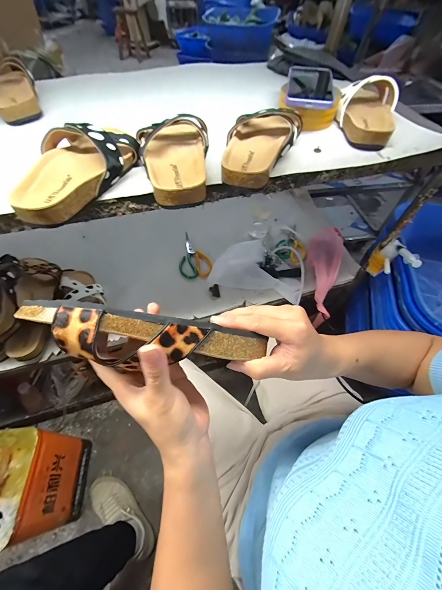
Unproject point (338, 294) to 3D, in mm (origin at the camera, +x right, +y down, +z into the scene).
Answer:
(563, -2, 1191)

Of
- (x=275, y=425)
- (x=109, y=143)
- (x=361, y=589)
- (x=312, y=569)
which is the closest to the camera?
(x=361, y=589)

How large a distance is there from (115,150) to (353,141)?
388 millimetres

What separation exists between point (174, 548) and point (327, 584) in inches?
5.63

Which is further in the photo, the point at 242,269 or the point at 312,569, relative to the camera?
the point at 242,269

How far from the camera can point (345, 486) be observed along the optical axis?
211mm

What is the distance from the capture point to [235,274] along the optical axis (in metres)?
0.766

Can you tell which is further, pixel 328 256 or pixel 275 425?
pixel 328 256

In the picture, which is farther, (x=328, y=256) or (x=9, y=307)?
(x=328, y=256)

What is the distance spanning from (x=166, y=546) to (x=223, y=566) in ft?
0.213

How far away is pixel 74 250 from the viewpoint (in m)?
0.769

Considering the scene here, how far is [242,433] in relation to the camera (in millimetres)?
515

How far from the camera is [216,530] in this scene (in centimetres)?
24.9

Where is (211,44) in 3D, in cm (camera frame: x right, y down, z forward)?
(-7.3, -202.1, 201.5)

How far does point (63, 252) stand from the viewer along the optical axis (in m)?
0.765

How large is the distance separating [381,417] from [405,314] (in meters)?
0.562

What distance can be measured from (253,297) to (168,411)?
0.548 m

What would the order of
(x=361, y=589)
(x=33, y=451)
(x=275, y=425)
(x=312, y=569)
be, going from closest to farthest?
(x=361, y=589) < (x=312, y=569) < (x=275, y=425) < (x=33, y=451)

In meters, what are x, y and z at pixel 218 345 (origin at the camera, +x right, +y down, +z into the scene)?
(-0.002, 0.046, 0.229)

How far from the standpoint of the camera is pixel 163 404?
210 mm

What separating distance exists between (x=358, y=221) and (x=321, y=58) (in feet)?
3.498

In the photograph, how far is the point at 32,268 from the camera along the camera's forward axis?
0.635 meters

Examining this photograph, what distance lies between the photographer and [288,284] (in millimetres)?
746
